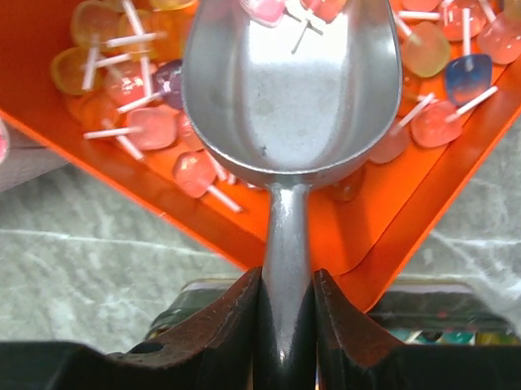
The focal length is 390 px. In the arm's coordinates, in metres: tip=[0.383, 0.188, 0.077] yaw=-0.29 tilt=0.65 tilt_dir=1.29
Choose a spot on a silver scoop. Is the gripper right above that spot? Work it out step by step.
Silver scoop: pixel (292, 120)
Where the gripper would land: (287, 278)
Gap right in the image ≈ 0.002 m
Gap up in the image ≈ 0.059 m
Image right, in the arm's axes = (cos(yaw), sin(yaw)) = (cos(-0.29), sin(-0.29)) = (0.958, -0.286)
Image up, in the arm's axes = (-sin(yaw), cos(yaw)) = (0.286, 0.958)
Move = gap right × image right + gap up × image up = 0.002 × (0.958, -0.286) + 0.059 × (0.286, 0.958) = (0.019, 0.056) m
Target = tip + move = (0.383, 0.188) + (0.019, 0.056) = (0.402, 0.244) m
Length of the move = √(0.019² + 0.056²) = 0.059 m
Lined up (within 0.02 m)? 0.059 ≥ 0.02, so no
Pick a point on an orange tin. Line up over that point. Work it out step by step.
Orange tin: pixel (365, 237)
Where the gripper would land: (287, 278)
Gap right in the image ≈ 0.039 m
Gap up in the image ≈ 0.001 m
Image right, in the arm's axes = (cos(yaw), sin(yaw)) = (cos(-0.29), sin(-0.29)) = (0.958, -0.286)
Image up, in the arm's axes = (-sin(yaw), cos(yaw)) = (0.286, 0.958)
Move = gap right × image right + gap up × image up = 0.039 × (0.958, -0.286) + 0.001 × (0.286, 0.958) = (0.038, -0.010) m
Target = tip + move = (0.383, 0.188) + (0.038, -0.010) = (0.421, 0.178) m
Length of the move = √(0.038² + (-0.010)²) = 0.039 m
Lined up to begin with (within 0.02 m)? 0.039 ≥ 0.02, so no
